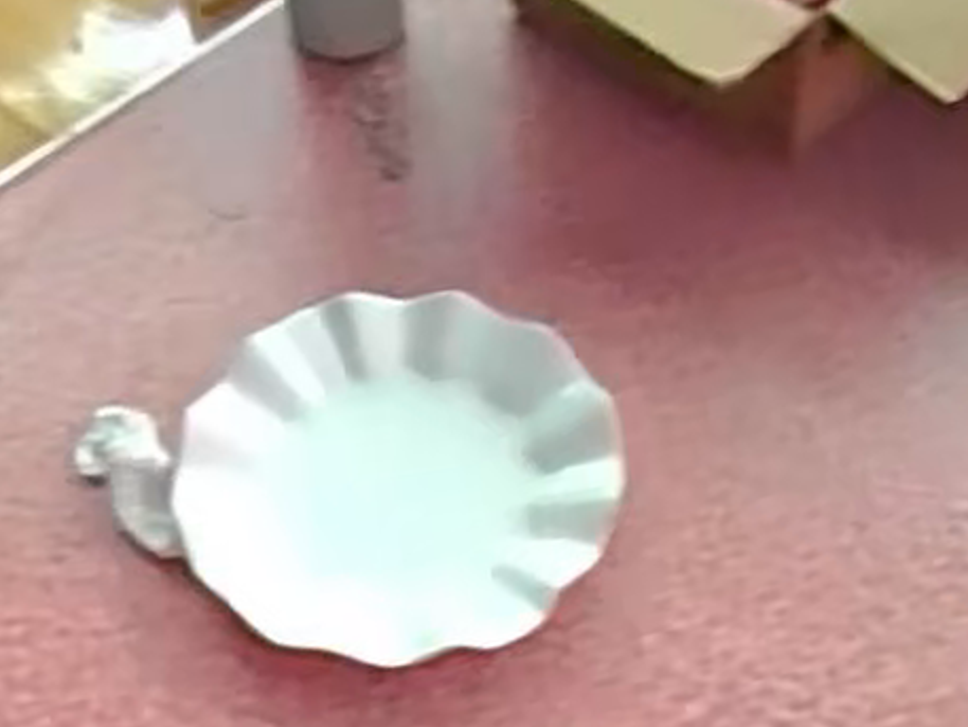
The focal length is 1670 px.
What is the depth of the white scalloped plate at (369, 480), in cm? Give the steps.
Edge pixels: (172, 480), (625, 480)
True size ≈ 19.5 cm
Size in the image = 625 − 172 = 453 px
Distance from the camera = focal length × true size / size in the image = 1670 × 19.5 / 453 = 71.9 cm
